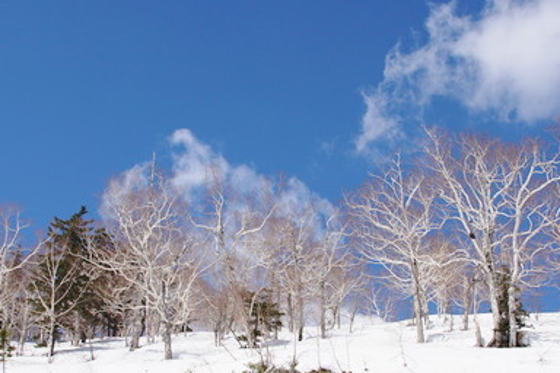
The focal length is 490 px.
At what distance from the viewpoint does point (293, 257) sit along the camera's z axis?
31165mm

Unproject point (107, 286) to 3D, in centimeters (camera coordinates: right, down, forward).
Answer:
(-1257, 742, 3578)

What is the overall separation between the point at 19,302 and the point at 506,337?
36.7m

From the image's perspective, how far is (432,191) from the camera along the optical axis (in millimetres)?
22484

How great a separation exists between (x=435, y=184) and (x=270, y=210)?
1156 cm

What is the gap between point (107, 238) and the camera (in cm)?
4227

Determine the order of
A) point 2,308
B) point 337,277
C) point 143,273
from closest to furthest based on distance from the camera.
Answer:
1. point 143,273
2. point 2,308
3. point 337,277

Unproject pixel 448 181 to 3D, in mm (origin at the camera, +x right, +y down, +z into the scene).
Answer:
(7609, -187, 21564)

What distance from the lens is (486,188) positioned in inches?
822

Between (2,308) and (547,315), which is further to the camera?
(547,315)

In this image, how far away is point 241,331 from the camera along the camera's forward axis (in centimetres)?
2659

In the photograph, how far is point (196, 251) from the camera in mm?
29840

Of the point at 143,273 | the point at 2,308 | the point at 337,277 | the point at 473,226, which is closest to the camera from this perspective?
the point at 473,226

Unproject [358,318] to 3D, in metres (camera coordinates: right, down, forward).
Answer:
(10.46, 17.65, 62.68)

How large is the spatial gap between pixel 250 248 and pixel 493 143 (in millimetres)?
15757

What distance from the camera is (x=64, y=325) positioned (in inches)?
1490

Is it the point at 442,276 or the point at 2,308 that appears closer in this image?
the point at 442,276

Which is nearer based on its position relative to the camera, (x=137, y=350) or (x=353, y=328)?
(x=137, y=350)

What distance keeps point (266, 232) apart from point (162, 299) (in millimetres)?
9169

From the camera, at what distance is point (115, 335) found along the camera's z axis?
5061 cm

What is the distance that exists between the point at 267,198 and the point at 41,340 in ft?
92.9

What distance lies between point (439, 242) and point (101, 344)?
27016mm

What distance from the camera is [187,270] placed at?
29434 mm
